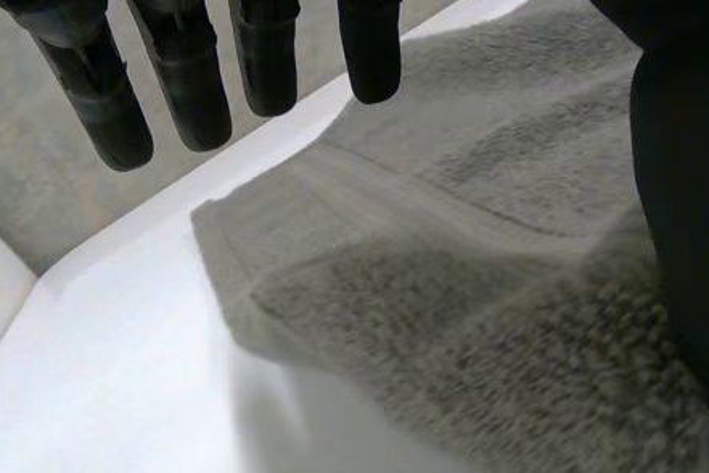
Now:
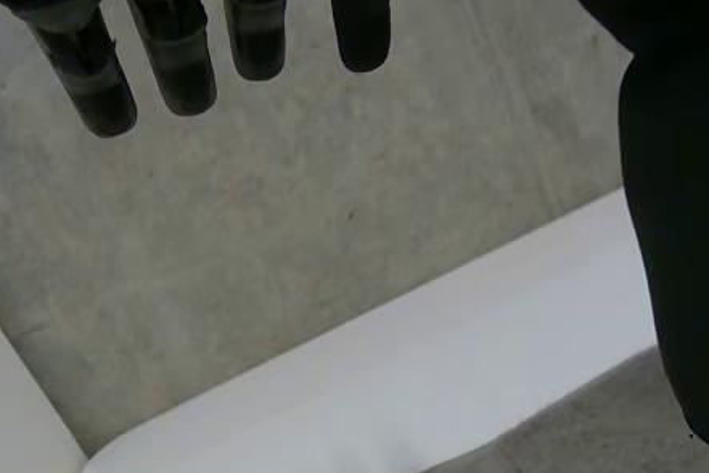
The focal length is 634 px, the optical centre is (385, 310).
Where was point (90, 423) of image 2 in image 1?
[34, 244]
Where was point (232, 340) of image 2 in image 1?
[165, 142]
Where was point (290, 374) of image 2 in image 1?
[227, 163]
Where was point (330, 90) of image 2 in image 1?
out of view
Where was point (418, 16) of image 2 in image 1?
out of view
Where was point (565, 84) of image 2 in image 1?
out of view
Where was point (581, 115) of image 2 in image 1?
out of view
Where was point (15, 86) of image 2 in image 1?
out of view
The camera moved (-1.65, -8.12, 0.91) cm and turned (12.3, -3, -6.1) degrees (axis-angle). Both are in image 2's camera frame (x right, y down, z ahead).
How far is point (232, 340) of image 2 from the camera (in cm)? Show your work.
Match in image 1: (165, 142)
Lens distortion: small
Corrected for the turn = (165, 142) rotated by (-12.3, 3, 6.1) degrees = (220, 264)
Shift in y = 264 − 340 = -76 px
Pixels from centre = 264 − 310 = -46 px
Depth = (focal length × move down − pixels from centre × move ahead) / shift = (634 × (-8.12) − (-46) × 0.91) / (-76) = (-5148.08 − (-41.86)) / (-76) = -5106.22 / (-76) = 67.2 cm
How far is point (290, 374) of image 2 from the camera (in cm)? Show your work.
Match in image 1: (227, 163)
Lens distortion: small
Corrected for the turn = (227, 163) rotated by (-12.3, 3, 6.1) degrees = (275, 289)
Shift in y = 289 − 374 = -85 px
Pixels from centre = 289 − 310 = -21 px
Depth = (focal length × move down − pixels from centre × move ahead) / shift = (634 × (-8.12) − (-21) × 0.91) / (-85) = (-5148.08 − (-19.11)) / (-85) = -5128.97 / (-85) = 60.3 cm
